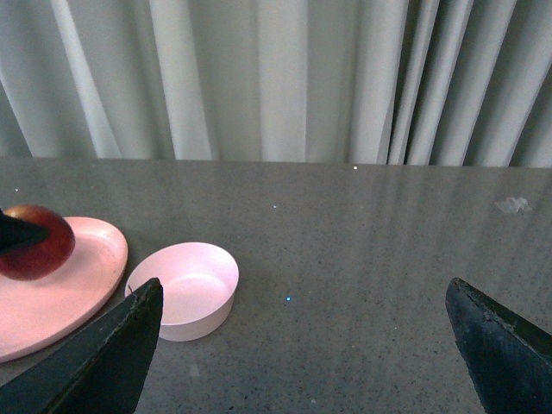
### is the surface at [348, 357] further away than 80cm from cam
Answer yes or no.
no

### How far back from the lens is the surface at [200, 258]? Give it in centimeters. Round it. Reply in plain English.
43cm.

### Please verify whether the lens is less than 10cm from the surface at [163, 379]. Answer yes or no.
no

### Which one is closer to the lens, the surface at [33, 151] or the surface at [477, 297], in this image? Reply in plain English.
Pretty sure it's the surface at [477, 297].

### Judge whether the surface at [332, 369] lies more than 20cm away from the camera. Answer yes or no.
yes

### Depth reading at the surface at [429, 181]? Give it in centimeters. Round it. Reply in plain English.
65cm or so.

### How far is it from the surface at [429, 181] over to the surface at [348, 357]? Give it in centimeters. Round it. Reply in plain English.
That's roughly 43cm.

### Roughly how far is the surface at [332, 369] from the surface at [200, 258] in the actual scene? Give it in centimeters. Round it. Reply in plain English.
Around 20cm.

